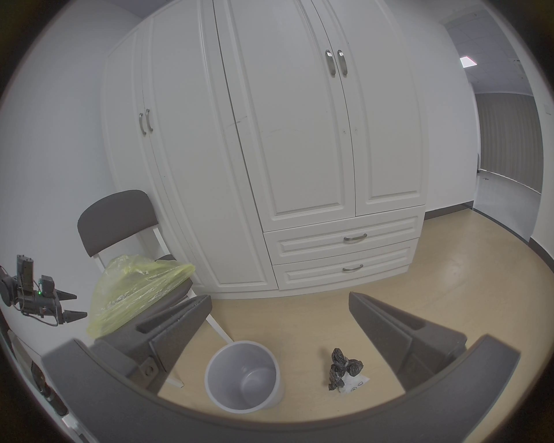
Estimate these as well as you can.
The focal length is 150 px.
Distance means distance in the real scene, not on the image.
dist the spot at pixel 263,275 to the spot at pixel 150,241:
68 cm
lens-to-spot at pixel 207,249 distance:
69 cm
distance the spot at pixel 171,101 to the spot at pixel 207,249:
69 cm
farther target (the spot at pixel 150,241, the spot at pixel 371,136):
the spot at pixel 150,241
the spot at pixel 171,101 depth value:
41 cm
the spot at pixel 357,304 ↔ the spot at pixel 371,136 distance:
60 cm
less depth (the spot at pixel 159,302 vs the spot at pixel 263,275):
the spot at pixel 159,302
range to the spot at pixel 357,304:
8 cm
